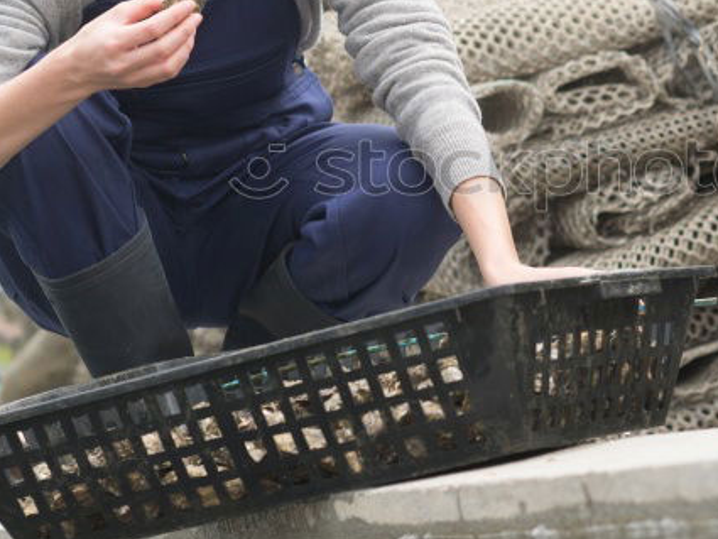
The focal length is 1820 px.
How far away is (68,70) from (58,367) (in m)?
3.65

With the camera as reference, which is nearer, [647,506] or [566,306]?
[647,506]

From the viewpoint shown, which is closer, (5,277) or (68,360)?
(5,277)

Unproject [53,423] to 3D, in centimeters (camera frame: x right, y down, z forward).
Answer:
(-42, 21, 257)

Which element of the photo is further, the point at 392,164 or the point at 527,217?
the point at 527,217

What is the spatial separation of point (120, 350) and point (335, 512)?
1.88ft

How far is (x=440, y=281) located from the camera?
3.96m

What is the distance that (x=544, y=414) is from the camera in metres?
2.43

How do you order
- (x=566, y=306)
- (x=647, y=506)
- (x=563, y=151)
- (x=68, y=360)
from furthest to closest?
(x=68, y=360) > (x=563, y=151) > (x=566, y=306) > (x=647, y=506)

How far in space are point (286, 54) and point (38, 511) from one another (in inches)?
35.3

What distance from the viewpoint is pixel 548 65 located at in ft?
12.4

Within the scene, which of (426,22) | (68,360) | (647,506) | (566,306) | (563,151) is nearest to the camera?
(647,506)

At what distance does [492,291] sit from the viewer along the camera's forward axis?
7.50 ft

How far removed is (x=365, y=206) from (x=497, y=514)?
2.94 ft

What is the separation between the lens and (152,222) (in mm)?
3106

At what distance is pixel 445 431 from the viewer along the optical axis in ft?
7.96

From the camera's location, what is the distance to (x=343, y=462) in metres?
2.49

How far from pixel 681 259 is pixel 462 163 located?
1.03 m

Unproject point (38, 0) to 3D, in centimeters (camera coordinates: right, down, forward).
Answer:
(-47, -40, 273)

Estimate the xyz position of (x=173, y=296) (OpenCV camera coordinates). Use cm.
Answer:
(-31, 4, 305)

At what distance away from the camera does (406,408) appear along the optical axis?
2521 mm

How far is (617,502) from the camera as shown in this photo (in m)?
2.03

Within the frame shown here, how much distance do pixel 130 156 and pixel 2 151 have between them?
600mm
